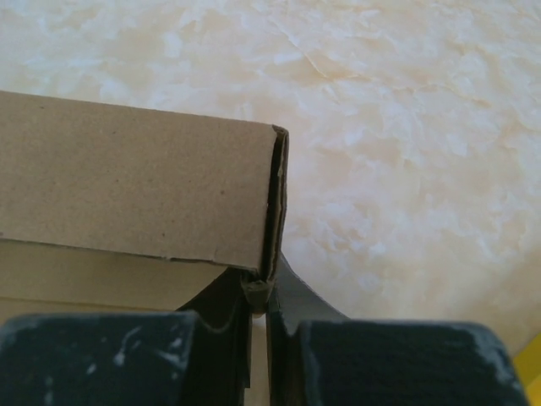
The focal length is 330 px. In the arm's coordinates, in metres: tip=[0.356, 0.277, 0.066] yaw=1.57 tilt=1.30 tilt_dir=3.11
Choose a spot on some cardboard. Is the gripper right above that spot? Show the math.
Cardboard: pixel (130, 205)
Spot straight below the gripper: (262, 250)
Gap right in the picture: about -0.035 m
Gap up in the picture: about -0.014 m, after correcting for the viewing angle (in raw pixels, the point is above the landing spot)
Picture right, in the arm's axes = (cos(yaw), sin(yaw)) = (cos(1.57), sin(1.57)) = (0.001, 1.000)
Picture up, in the arm's axes = (-sin(yaw), cos(yaw)) = (-1.000, 0.001)
Move = gap right * picture right + gap up * picture up = -0.035 * (0.001, 1.000) + (-0.014) * (-1.000, 0.001) = (0.014, -0.035) m
New position = tip + move = (0.356, 0.277) + (0.014, -0.035) = (0.370, 0.242) m
Distance to move = sqrt(0.014^2 + (-0.035)^2) = 0.038 m
Lined up (within 0.02 m)? 0.038 >= 0.02, so no
